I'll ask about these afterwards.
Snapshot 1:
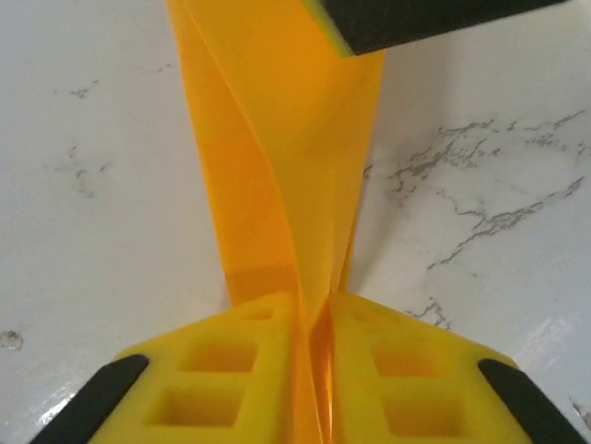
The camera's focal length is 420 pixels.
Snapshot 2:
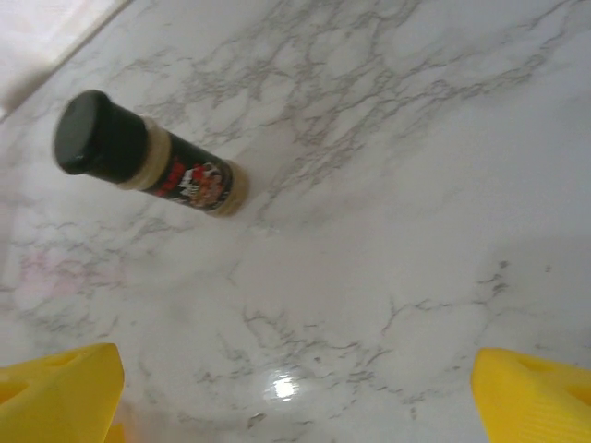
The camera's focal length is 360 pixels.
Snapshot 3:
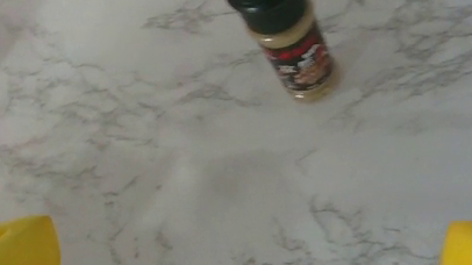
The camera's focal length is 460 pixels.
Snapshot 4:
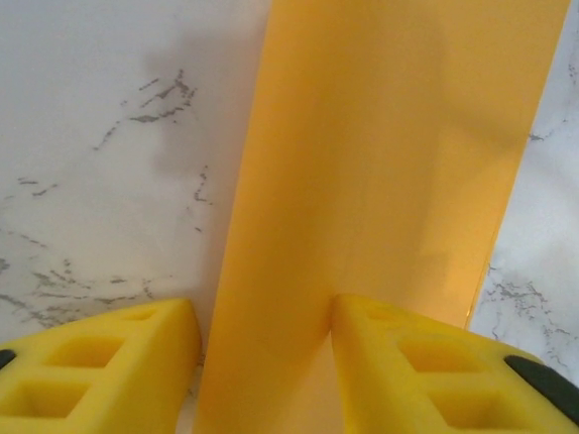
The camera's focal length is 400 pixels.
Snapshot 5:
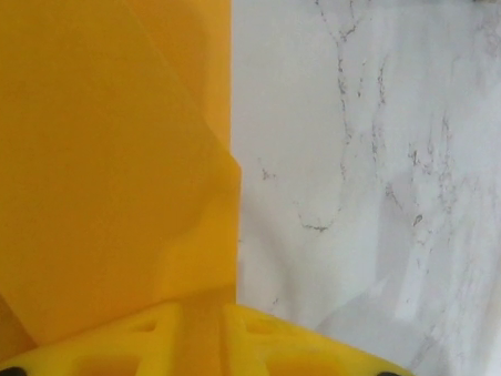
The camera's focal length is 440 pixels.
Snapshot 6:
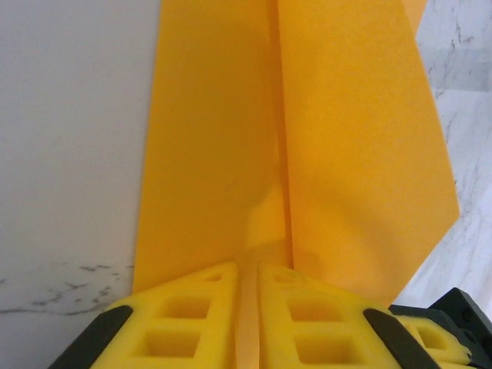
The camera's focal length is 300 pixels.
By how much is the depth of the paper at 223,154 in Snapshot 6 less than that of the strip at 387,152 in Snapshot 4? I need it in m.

0.02 m

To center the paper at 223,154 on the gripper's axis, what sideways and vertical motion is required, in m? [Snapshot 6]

left 0.01 m, up 0.04 m

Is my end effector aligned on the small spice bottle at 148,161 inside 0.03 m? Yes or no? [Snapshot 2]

no

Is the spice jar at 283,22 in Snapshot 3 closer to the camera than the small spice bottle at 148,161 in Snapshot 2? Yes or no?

no

